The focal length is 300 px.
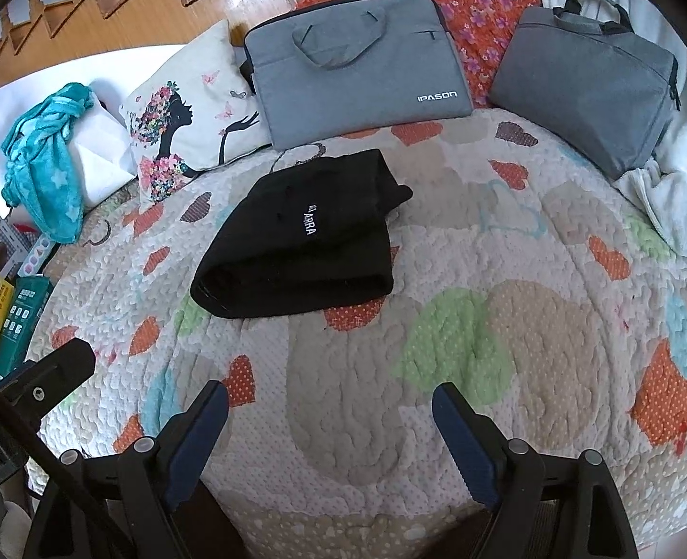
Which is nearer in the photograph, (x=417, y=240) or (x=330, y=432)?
(x=330, y=432)

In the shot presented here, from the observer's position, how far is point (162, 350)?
0.913 feet

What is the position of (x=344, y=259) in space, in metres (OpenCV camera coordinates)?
(0.001, -0.016, 0.236)

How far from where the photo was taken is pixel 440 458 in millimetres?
151

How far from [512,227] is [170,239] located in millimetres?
505

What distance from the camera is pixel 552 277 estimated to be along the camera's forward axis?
209 mm

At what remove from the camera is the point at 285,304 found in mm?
252

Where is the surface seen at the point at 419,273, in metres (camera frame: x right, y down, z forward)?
(0.066, -0.006, 0.248)

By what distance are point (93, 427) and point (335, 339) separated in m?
0.337

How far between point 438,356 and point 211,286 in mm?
200

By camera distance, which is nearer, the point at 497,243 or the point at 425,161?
the point at 497,243

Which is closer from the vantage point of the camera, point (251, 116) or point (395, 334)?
point (395, 334)

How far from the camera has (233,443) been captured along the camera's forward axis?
0.198 meters

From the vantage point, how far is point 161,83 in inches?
17.98

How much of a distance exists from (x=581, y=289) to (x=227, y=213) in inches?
18.67

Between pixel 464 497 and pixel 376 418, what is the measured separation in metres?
0.082

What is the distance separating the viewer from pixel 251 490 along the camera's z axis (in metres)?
0.176

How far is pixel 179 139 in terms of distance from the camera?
490mm

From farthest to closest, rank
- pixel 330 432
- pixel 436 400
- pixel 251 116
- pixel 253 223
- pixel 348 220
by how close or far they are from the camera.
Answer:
pixel 251 116, pixel 253 223, pixel 348 220, pixel 330 432, pixel 436 400

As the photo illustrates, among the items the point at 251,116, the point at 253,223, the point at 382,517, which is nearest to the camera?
the point at 382,517

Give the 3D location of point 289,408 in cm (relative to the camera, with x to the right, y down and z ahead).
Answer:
(-3.9, 9.5, 20.1)

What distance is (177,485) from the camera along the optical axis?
0.181ft

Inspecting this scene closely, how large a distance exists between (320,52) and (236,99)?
0.187 metres
